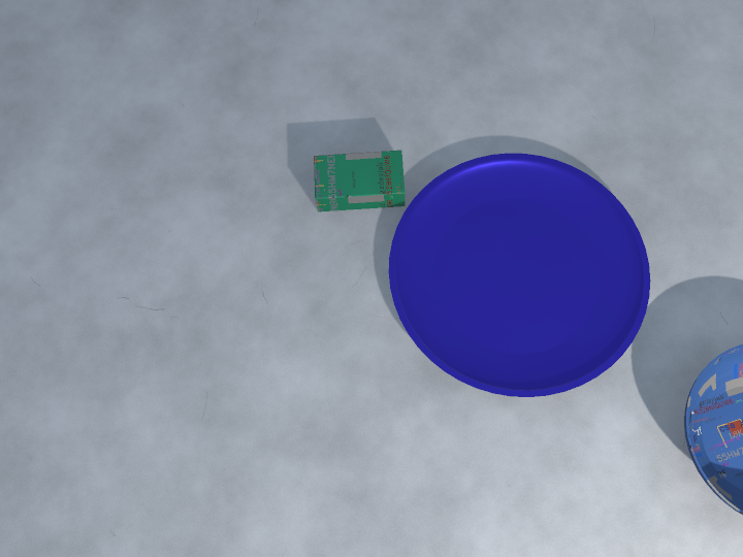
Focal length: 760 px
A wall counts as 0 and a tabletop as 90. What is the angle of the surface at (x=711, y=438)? 90°
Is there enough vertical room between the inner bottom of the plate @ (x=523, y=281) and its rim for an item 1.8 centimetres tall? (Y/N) N
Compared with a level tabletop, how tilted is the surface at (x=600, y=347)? 19°
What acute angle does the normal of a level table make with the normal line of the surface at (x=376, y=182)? 0°
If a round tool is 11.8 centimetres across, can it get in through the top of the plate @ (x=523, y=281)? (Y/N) Y
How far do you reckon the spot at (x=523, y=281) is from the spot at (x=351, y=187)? 15.4 centimetres
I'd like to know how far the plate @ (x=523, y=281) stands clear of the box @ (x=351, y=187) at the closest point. 0.5 centimetres
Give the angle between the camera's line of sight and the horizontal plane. 71°
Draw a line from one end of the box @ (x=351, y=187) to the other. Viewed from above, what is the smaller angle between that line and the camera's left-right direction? 3°
